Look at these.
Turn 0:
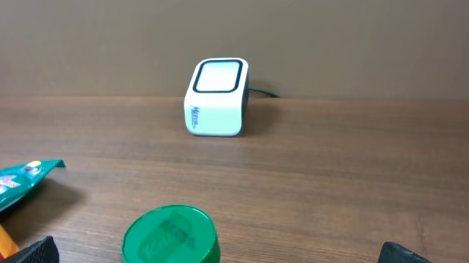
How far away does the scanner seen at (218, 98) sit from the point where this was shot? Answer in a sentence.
The estimated depth of the scanner seen at (218, 98) from the camera is 50.2 cm.
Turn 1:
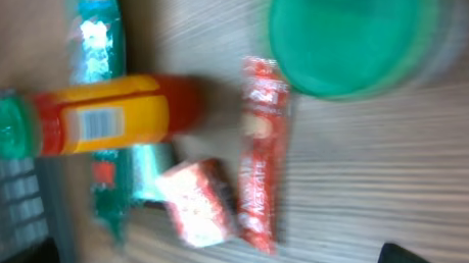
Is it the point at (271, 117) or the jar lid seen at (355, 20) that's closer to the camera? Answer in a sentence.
Comparing the point at (271, 117) and the jar lid seen at (355, 20), the smaller distance from the camera belongs to the jar lid seen at (355, 20).
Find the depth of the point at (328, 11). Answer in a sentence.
The distance from the camera to the point at (328, 11) comes out to 13.4 cm.
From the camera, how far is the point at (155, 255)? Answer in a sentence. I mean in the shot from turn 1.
The distance between the lens and the point at (155, 255) is 39.7 cm.
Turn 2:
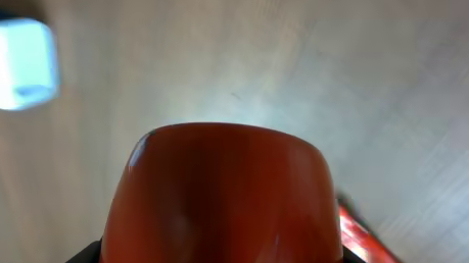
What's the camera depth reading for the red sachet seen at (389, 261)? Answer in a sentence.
The camera is separated from the red sachet seen at (389, 261) by 29.2 cm.
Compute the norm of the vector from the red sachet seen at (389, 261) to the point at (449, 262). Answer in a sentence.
The straight-line distance between the red sachet seen at (389, 261) and the point at (449, 262) is 4.4 cm.
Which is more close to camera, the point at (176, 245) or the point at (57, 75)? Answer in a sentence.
Measured from the camera, the closer of the point at (176, 245) and the point at (57, 75) is the point at (176, 245).
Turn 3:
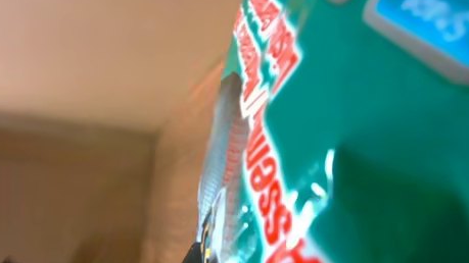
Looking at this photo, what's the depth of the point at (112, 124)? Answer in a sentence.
The distance from the camera to the point at (112, 124) is 84.5 cm.
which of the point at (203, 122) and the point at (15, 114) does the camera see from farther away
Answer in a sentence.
Ranking the point at (203, 122) and the point at (15, 114) by depth, the farther comes out as the point at (15, 114).
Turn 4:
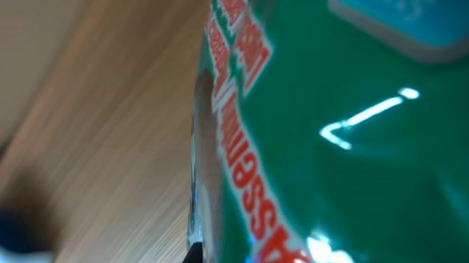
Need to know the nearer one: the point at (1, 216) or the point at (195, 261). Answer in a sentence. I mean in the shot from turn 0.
Of the point at (1, 216) and the point at (195, 261), the camera is closer to the point at (195, 261).
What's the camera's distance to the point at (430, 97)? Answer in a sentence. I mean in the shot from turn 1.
The point at (430, 97) appears at a camera distance of 19.0 cm.
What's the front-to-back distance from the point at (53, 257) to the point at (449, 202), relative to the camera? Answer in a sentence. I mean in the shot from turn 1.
Depth-wise, the point at (449, 202) exceeds the point at (53, 257) by 10.2 cm.
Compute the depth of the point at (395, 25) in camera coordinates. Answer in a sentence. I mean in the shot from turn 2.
Looking through the camera, the point at (395, 25) is about 20.6 cm away.
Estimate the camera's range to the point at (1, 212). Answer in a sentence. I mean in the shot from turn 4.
From where the picture was taken, the point at (1, 212) is about 38.9 cm away.
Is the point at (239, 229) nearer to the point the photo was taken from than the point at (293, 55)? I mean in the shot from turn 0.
yes
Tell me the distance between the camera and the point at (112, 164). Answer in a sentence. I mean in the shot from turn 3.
From the lens, the point at (112, 164) is about 88.0 cm away.
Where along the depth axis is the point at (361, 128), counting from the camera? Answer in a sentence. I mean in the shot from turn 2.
The distance from the camera to the point at (361, 128) is 24.7 cm.
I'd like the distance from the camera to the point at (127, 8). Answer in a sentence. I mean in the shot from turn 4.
The z-distance from the camera to the point at (127, 8) is 34.3 cm.
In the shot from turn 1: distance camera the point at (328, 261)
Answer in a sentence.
The camera depth at the point at (328, 261) is 24.8 cm.
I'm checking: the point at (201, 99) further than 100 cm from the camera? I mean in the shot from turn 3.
no
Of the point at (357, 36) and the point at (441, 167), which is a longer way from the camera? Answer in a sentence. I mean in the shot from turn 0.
Out of the point at (357, 36) and the point at (441, 167), the one further from the camera is the point at (357, 36).
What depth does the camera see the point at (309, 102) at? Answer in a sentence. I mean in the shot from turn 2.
Relative to the camera, the point at (309, 102) sits at a depth of 25.4 cm.
